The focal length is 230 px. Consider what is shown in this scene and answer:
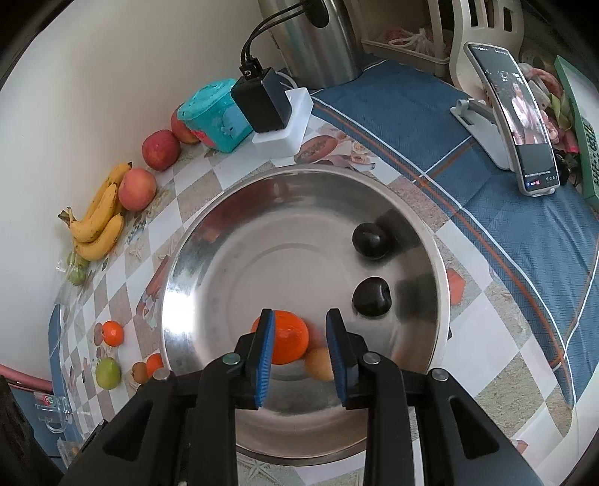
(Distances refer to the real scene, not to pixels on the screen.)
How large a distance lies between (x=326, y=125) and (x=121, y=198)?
0.336 m

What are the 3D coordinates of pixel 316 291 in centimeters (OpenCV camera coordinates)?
(1.4, 2.7, 18.0)

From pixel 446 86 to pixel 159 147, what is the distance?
468 millimetres

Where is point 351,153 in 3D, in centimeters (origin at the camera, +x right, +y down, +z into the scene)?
(5.5, -10.8, 21.7)

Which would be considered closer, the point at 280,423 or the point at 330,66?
the point at 280,423

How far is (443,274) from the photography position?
11.9 centimetres

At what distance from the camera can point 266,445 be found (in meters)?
0.121

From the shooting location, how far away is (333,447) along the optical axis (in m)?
0.106

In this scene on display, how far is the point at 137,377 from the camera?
18.3cm

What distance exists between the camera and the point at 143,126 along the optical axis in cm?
32.2

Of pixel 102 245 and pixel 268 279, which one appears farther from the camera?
pixel 102 245

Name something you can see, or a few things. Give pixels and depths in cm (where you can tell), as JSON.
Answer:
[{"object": "small brown fruit", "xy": [319, 363], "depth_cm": 14.1}, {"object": "steel bowl", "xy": [225, 239], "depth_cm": 21.9}, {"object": "stand", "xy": [501, 148]}, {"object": "white block", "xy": [282, 138], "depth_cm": 22.1}]

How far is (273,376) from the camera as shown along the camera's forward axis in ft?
0.538

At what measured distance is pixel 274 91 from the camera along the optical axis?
0.613ft

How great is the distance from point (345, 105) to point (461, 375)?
1.055 feet

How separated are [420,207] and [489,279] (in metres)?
0.085

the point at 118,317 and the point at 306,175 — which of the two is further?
the point at 118,317

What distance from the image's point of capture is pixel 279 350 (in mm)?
139
